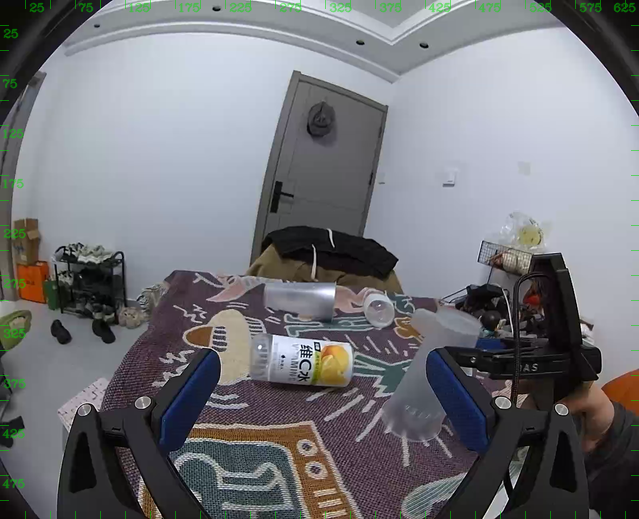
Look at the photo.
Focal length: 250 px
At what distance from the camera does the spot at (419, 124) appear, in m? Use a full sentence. Seen from the camera, the spot at (419, 124) lies at a depth of 1.42 m.
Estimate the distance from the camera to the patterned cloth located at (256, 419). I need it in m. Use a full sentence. Measured from the camera, the patterned cloth located at (256, 419) is 0.23 m away.
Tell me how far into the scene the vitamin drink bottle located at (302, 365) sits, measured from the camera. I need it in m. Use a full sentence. In this image, the depth of the vitamin drink bottle located at (302, 365) is roughly 0.28 m.
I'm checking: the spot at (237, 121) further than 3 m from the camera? No
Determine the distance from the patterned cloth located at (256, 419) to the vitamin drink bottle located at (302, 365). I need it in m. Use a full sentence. distance from the patterned cloth located at (256, 419) to the vitamin drink bottle located at (302, 365) is roughly 0.09 m
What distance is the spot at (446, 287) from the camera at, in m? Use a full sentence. In this image, the depth of the spot at (446, 287) is roughly 1.20 m.
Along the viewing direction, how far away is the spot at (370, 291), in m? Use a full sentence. The photo places the spot at (370, 291) at a depth of 0.60 m.
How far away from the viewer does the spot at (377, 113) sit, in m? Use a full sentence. From the viewpoint of this photo, the spot at (377, 113) is 1.76 m away.
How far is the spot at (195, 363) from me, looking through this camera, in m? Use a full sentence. In this image, the depth of the spot at (195, 363) is roughly 0.09 m.
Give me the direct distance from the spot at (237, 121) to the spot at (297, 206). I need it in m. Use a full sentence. From the spot at (237, 121) to the spot at (297, 206) it is 0.81 m.
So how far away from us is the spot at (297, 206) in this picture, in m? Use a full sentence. From the viewpoint of this photo, the spot at (297, 206) is 1.80 m away.
